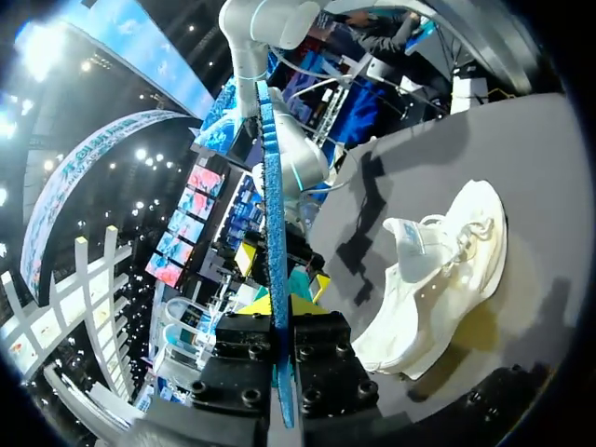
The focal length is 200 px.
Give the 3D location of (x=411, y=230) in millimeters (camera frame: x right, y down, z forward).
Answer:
(108, 7, 156)

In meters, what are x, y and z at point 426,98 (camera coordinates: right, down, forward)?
(1.088, -1.015, 1.078)

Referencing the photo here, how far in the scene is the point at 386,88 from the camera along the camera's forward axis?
196.4 cm

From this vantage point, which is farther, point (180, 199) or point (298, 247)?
point (180, 199)

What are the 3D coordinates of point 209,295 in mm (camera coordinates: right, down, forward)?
(-2687, 2372, 5762)

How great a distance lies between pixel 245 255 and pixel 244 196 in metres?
5.950

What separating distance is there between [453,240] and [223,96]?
2755 millimetres

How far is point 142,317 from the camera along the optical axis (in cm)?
485.7

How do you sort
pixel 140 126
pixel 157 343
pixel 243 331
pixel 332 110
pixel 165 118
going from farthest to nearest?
1. pixel 157 343
2. pixel 165 118
3. pixel 140 126
4. pixel 332 110
5. pixel 243 331

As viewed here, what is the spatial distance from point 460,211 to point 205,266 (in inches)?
260.13

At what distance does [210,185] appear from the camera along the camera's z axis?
555.3 centimetres

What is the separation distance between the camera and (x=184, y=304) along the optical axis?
484.4 centimetres

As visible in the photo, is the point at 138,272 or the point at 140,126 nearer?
the point at 140,126

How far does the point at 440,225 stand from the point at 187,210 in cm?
635.8

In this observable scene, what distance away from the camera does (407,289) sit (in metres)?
0.207

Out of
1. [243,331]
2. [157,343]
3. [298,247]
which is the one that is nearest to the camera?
[243,331]

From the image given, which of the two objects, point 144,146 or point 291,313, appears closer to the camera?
point 291,313

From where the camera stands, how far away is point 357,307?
0.392 m

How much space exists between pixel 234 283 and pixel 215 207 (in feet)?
8.049

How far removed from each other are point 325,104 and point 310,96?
0.245 metres

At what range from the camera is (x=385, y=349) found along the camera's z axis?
0.172 m

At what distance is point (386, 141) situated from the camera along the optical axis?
0.586 meters

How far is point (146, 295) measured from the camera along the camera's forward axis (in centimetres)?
522.1
